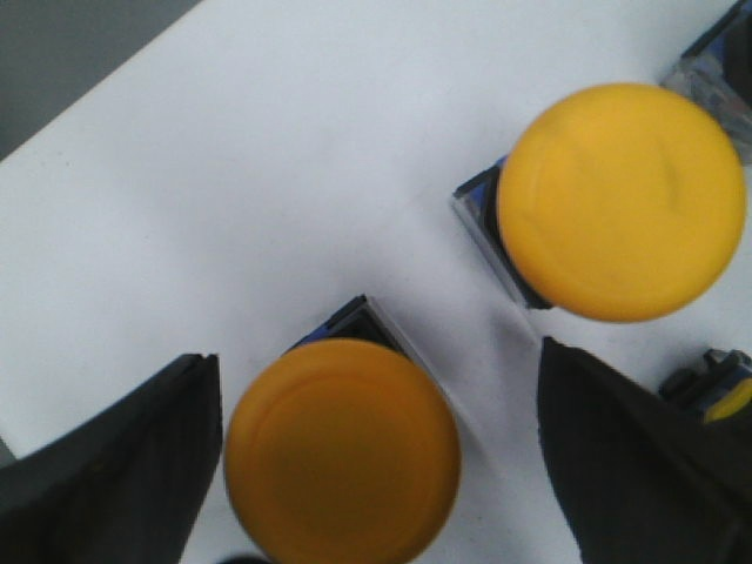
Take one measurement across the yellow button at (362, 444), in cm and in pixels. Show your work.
Actual size: about 3.8 cm
Endpoints: (251, 537), (435, 385)
Apparent size = sqrt((435 - 251)^2 + (537 - 385)^2) = 239 px
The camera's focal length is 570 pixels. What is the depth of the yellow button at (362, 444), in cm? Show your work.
Distance = focal length * actual size / apparent size = 570 * 3.8 / 239 = 9.1 cm
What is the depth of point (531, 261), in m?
0.093
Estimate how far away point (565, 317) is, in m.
0.165
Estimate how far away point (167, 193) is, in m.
0.169
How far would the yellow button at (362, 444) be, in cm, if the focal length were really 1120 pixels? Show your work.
Distance = focal length * actual size / apparent size = 1120 * 3.8 / 239 = 17.8 cm
